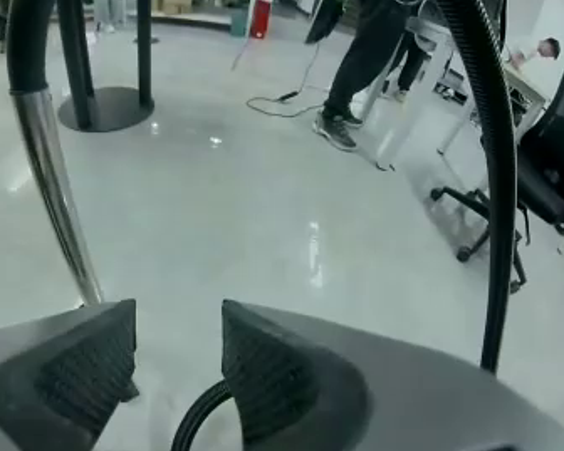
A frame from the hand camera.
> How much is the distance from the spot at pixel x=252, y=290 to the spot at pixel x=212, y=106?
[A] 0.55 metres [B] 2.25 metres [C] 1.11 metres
C
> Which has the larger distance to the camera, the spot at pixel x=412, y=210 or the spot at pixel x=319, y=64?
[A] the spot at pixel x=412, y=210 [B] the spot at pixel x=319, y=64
B
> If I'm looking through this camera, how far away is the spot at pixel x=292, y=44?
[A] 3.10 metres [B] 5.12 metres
A
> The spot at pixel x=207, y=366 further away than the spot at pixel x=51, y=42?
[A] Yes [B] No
B
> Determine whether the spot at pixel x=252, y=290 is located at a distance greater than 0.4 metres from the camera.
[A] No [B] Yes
B
